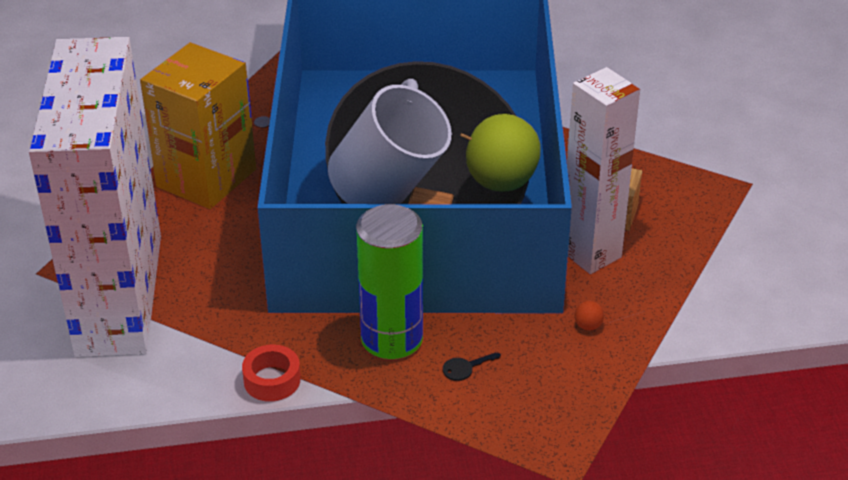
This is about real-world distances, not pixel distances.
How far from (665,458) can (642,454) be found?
3.4cm

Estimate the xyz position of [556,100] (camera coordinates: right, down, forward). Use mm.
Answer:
(120, -127, 1325)

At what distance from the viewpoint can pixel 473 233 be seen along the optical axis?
1.227m

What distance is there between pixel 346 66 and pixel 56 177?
0.508 metres

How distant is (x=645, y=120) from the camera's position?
1506mm

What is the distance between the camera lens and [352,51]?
1.555m

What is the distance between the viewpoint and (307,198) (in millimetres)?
1405

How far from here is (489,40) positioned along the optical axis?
154.5 centimetres

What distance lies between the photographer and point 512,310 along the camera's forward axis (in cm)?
128.5

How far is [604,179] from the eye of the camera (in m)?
1.258

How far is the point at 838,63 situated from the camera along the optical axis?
5.198 feet

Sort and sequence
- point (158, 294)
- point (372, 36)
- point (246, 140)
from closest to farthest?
point (158, 294)
point (246, 140)
point (372, 36)

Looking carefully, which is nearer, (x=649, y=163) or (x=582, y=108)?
(x=582, y=108)

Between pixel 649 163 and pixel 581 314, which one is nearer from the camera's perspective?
pixel 581 314

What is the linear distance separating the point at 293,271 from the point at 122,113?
0.659 feet

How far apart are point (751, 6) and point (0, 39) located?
849 mm

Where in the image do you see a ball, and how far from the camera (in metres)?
(589, 315), 1.253 metres

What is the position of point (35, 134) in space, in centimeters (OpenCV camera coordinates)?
(-29.8, -8.1, 111.9)
